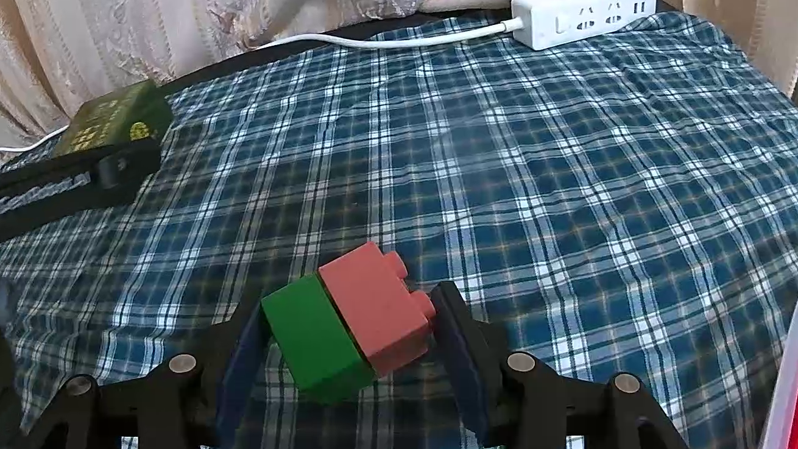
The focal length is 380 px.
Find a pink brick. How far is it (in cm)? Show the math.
Position in the image: (387, 317)
Edge pixels: (346, 325), (408, 290)
Apparent size = √((408 − 346)² + (325 − 290)²) = 71 px
Physical size ≈ 2.0 cm
Distance = focal length × physical size / apparent size = 380 × 2.0 / 71 = 10.7 cm
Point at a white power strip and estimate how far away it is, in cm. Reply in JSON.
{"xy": [570, 15], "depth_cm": 26.2}
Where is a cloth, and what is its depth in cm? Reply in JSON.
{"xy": [627, 199], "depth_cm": 15.5}
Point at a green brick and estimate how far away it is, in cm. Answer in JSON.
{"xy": [323, 359], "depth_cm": 9.2}
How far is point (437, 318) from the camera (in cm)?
10.0
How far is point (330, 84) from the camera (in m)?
0.314
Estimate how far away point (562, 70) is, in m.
0.249
